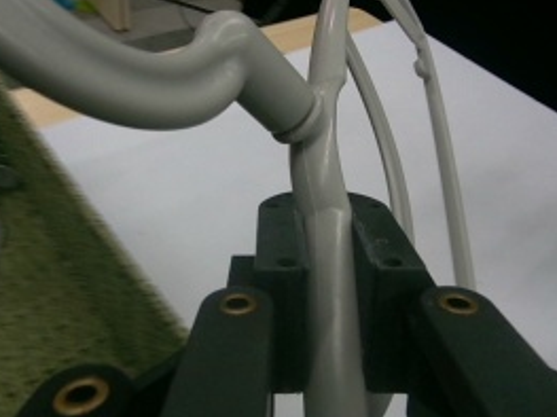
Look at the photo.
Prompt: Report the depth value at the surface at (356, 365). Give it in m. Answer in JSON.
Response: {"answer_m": 0.078}

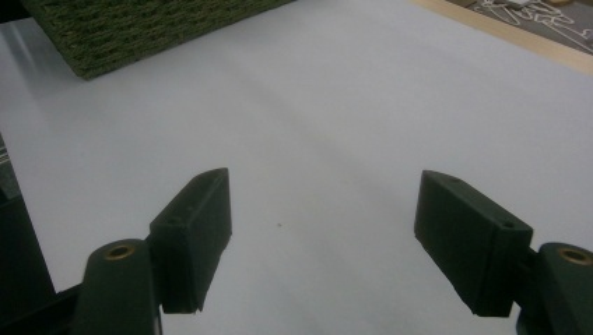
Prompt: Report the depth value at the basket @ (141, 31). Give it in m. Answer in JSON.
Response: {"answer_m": 0.324}

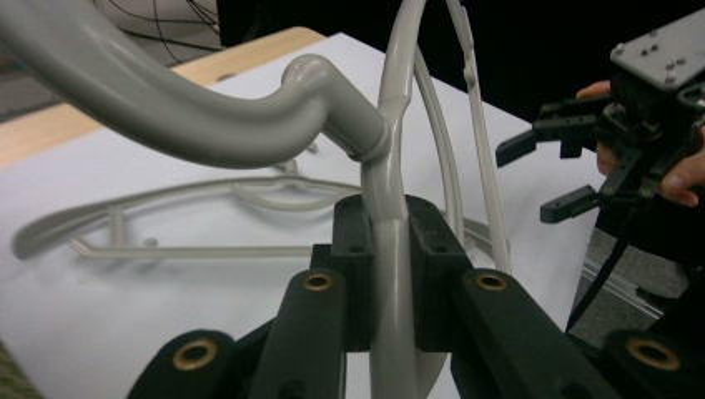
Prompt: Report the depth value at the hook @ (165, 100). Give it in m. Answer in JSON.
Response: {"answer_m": 0.053}

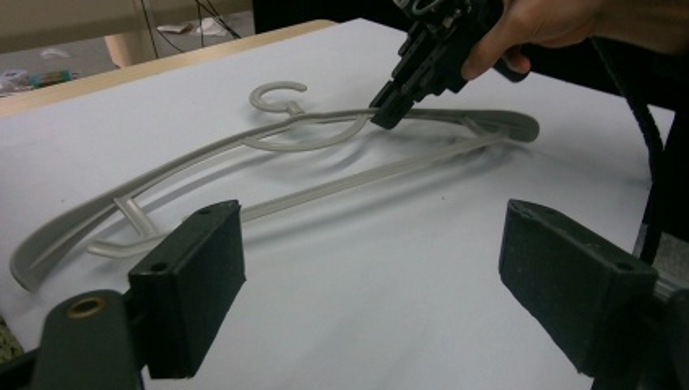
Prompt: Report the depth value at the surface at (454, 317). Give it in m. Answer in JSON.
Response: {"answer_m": 0.218}

